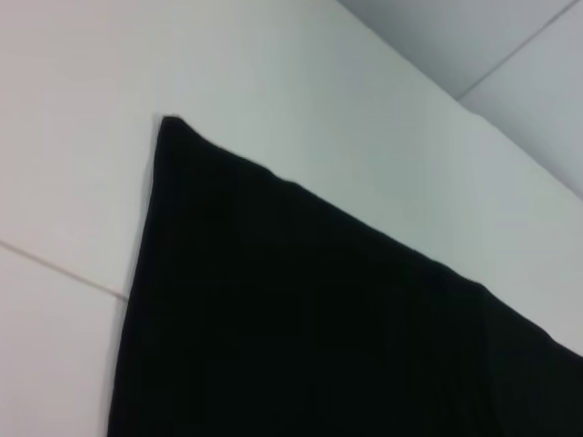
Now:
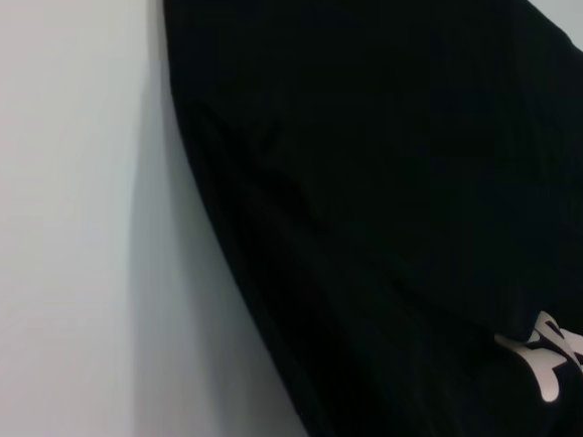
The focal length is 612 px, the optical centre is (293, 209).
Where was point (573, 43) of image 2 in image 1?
[553, 334]
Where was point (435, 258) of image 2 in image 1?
out of view
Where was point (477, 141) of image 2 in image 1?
out of view
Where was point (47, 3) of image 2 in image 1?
out of view
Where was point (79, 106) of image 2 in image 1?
out of view
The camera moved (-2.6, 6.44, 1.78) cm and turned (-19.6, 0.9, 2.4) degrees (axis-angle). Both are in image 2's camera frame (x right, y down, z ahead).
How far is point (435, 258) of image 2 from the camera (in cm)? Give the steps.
Same point in image 1: out of view, so can't triangulate
Depth by eye ≈ 32.9 cm
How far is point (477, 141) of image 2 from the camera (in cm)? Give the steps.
Same point in image 1: out of view, so can't triangulate
Depth by eye ≈ 41.1 cm
